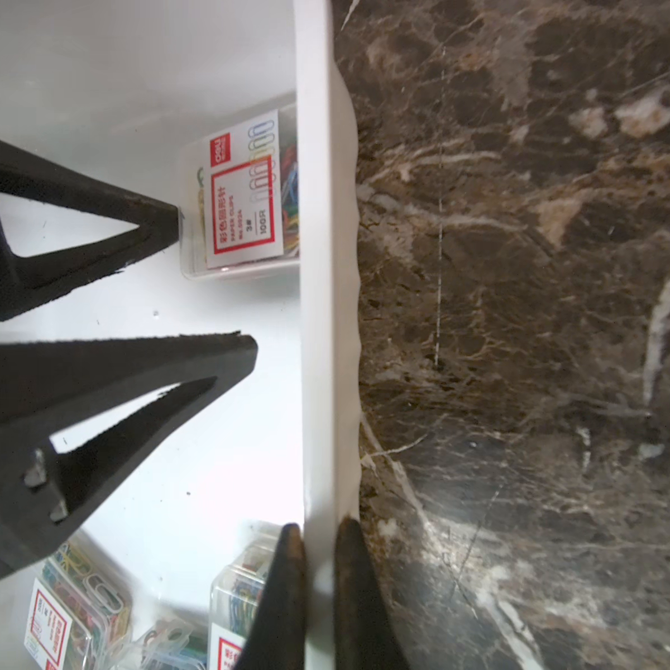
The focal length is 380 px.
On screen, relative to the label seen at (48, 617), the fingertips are higher.
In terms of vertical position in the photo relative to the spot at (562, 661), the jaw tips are further up.
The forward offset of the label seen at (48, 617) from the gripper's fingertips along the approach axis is 5.8 cm.
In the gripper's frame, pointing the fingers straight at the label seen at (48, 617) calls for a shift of 15.5 cm to the left and 14.1 cm down.
